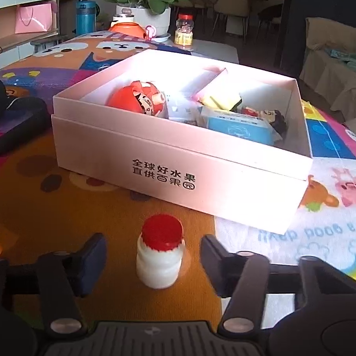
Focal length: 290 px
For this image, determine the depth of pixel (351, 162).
The camera is 29.9 centimeters from pixel (351, 162).
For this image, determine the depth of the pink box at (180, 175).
The camera is 20.8 centimeters from the pink box at (180, 175).
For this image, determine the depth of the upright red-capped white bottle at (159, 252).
The camera is 13.1 centimeters from the upright red-capped white bottle at (159, 252).
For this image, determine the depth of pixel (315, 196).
The camera is 24.7 centimeters from pixel (315, 196).
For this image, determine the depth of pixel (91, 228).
The camera is 19.7 centimeters from pixel (91, 228).
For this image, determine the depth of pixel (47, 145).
The camera is 27.3 centimeters from pixel (47, 145).
